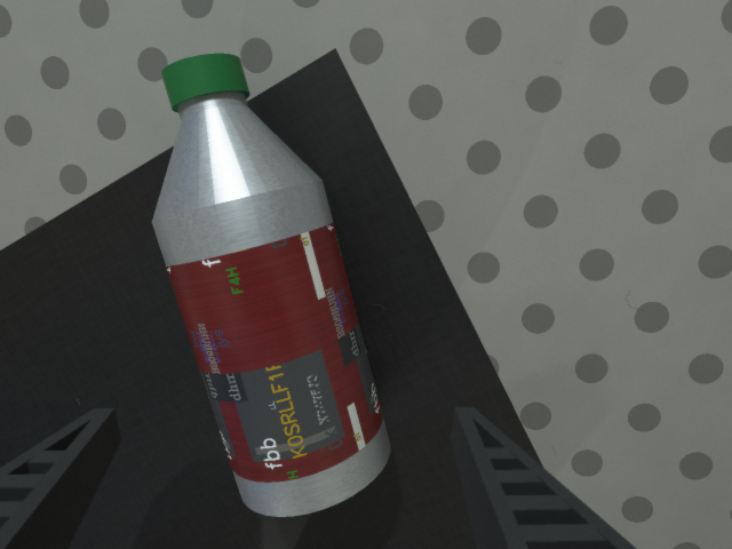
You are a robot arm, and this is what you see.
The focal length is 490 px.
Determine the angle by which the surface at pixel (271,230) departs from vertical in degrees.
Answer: About 57°.
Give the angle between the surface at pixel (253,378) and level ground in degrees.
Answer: About 0°.
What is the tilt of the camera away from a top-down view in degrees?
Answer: About 14°.
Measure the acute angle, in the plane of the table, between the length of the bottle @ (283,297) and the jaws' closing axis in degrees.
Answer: About 75°.
